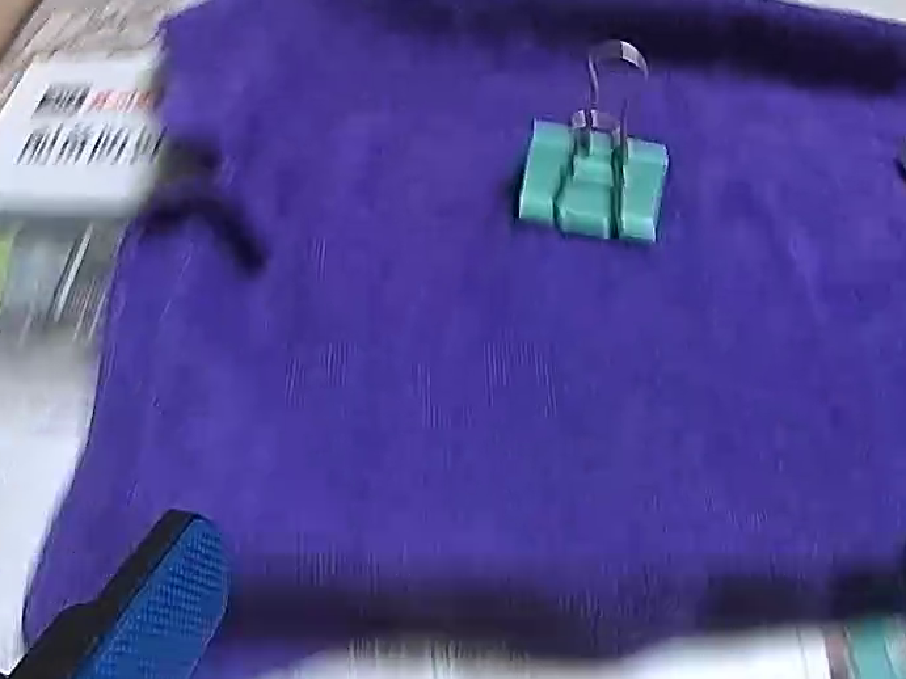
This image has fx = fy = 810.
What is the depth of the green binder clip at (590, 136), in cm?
23.6
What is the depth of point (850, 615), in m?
0.168
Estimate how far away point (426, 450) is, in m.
0.187
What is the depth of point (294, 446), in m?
0.174
